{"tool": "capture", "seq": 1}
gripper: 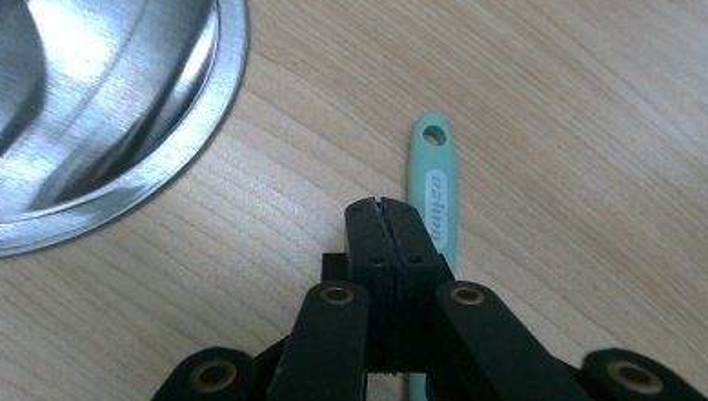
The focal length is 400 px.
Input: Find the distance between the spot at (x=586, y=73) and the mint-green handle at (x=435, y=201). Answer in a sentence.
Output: They're about 85 mm apart.
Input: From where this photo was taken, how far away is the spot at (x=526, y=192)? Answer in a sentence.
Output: The spot at (x=526, y=192) sits about 134 mm away.
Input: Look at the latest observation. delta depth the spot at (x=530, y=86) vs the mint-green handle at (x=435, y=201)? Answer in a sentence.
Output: The spot at (x=530, y=86) is farther by 24 mm.
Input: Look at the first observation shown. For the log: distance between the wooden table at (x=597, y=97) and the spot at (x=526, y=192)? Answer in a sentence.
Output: They're about 51 mm apart.
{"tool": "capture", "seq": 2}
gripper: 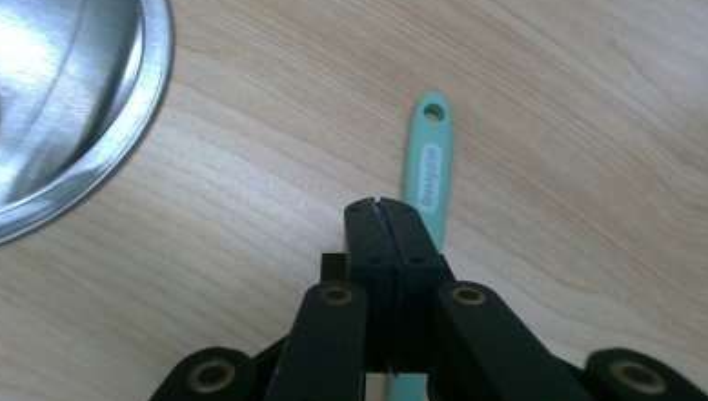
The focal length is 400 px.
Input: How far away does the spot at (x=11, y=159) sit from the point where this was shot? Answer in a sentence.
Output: The depth is 126 mm.
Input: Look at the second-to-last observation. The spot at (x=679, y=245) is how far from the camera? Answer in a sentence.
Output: I'd estimate 136 mm.
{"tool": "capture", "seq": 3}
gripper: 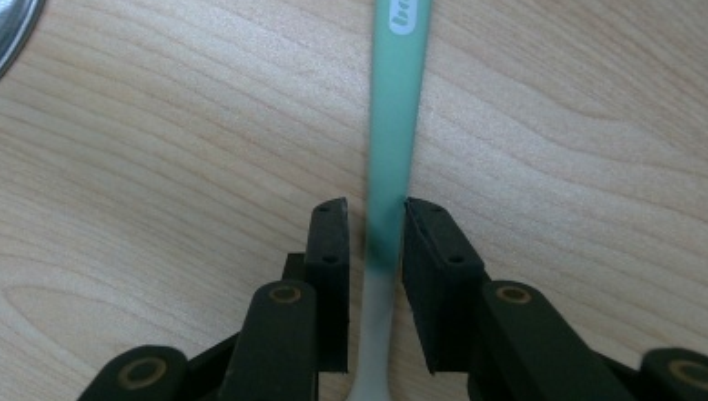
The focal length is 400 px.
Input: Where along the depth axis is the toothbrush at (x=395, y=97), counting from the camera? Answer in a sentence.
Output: I'd estimate 93 mm.
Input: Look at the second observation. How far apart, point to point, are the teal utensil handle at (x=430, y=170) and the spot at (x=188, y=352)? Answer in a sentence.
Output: The distance is about 96 mm.
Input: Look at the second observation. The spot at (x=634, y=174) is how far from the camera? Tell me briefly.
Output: Roughly 147 mm from the viewpoint.
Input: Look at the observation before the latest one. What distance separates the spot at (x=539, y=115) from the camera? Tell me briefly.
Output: About 150 mm.
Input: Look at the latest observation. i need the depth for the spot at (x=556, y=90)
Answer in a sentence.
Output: The spot at (x=556, y=90) sits about 111 mm away.
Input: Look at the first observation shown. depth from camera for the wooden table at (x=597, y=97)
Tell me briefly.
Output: 149 mm.
